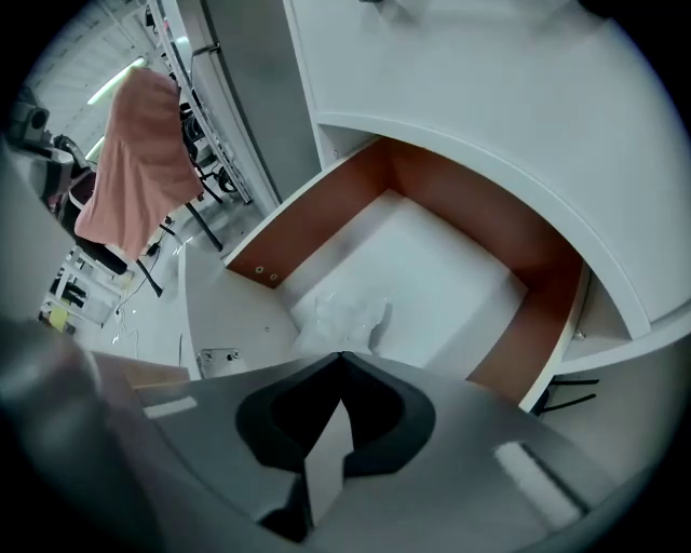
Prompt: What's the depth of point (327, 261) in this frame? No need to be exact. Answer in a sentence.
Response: Point (327, 261) sits about 269 mm away.

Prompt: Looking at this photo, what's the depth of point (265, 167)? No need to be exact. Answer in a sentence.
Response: That's 414 mm.

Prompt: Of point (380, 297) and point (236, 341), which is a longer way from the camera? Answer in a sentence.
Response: My answer is point (380, 297).

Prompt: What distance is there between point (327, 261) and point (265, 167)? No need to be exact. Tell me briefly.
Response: About 398 mm apart.

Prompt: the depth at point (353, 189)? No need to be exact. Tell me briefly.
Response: Looks like 237 mm.

